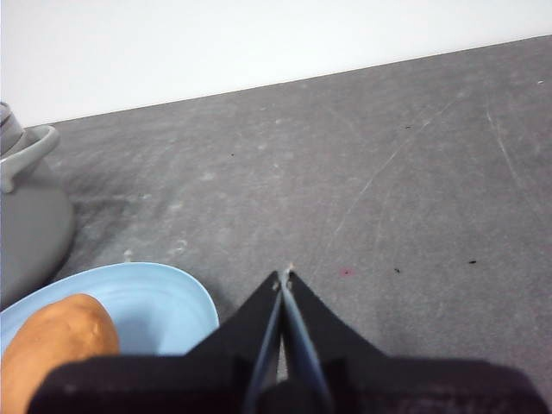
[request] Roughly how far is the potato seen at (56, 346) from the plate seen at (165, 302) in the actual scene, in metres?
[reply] 0.094 m.
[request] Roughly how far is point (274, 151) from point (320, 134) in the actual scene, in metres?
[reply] 0.065 m.
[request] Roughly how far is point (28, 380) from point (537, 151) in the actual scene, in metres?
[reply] 0.434 m.
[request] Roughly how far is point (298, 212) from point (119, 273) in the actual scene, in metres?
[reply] 0.164 m.
